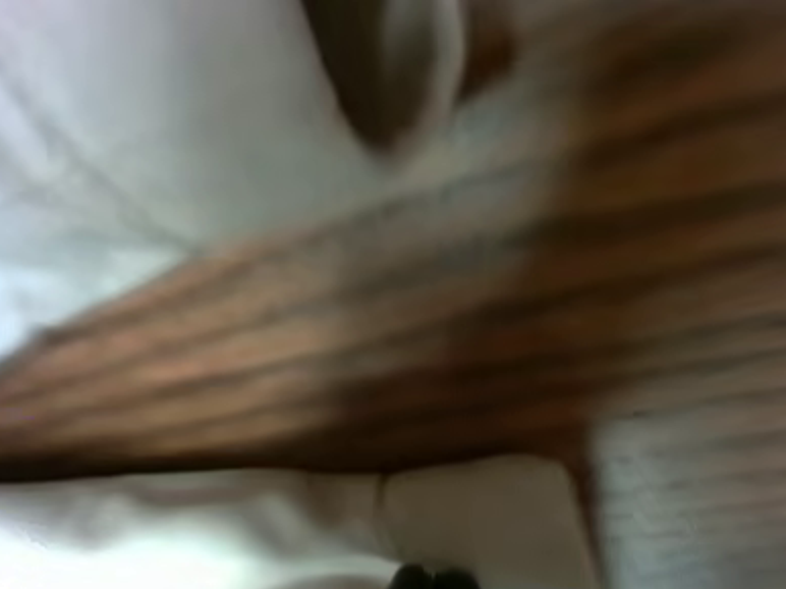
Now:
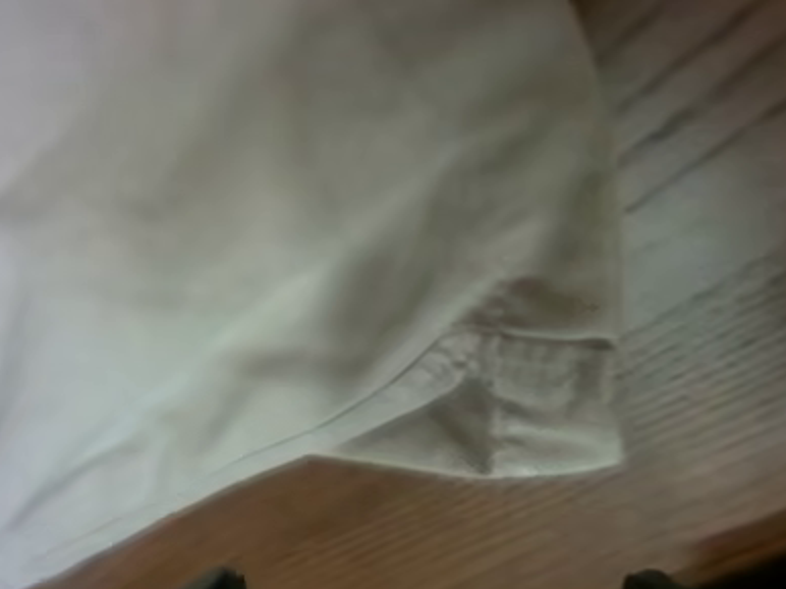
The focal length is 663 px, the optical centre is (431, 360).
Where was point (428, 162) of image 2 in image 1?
out of view
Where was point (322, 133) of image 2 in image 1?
out of view
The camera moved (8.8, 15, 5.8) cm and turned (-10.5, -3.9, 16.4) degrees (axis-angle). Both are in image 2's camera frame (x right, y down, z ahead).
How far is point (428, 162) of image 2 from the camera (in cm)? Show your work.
Same point in image 1: out of view, so can't triangulate
Estimated depth ≈ 13.2 cm
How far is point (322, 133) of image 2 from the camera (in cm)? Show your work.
Same point in image 1: out of view, so can't triangulate
Estimated depth ≈ 13.0 cm
